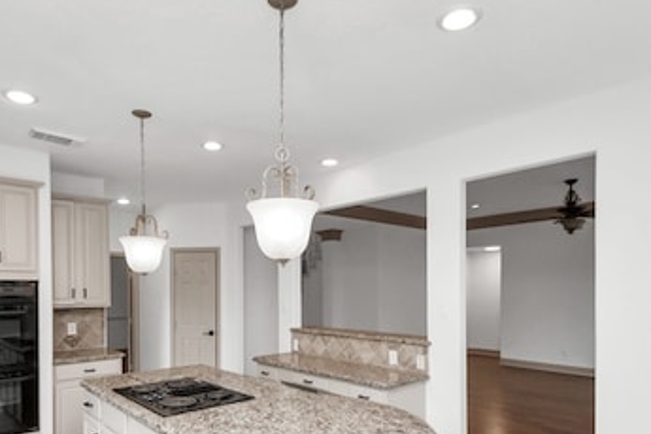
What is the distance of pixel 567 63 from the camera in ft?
8.71

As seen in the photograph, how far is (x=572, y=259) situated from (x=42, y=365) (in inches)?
297

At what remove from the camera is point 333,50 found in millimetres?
2397

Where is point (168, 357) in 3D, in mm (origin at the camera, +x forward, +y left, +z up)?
(5748, 2092, -1875)

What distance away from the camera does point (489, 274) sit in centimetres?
976

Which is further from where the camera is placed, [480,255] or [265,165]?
[480,255]

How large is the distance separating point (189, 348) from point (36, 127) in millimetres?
3530

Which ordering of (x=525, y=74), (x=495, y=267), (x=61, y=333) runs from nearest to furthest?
(x=525, y=74) < (x=61, y=333) < (x=495, y=267)

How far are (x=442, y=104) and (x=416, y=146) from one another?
837 mm

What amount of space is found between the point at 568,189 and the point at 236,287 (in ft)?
14.1

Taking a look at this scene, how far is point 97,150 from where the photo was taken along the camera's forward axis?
384 centimetres

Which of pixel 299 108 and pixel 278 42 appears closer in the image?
pixel 278 42

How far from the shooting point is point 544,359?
7.77 meters

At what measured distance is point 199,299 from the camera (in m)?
5.89

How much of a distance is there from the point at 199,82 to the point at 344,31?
0.90 meters

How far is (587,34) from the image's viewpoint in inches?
93.9

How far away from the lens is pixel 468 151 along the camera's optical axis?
11.8 feet

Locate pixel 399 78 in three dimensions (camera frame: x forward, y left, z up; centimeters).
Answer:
(274, -38, 73)

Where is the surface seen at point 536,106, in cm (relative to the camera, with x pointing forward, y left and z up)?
(324, -132, 66)

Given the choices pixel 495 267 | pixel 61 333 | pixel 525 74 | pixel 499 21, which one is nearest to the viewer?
pixel 499 21

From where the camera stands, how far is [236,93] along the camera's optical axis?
283cm

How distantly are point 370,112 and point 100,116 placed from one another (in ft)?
5.89

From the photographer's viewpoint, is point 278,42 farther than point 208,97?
No
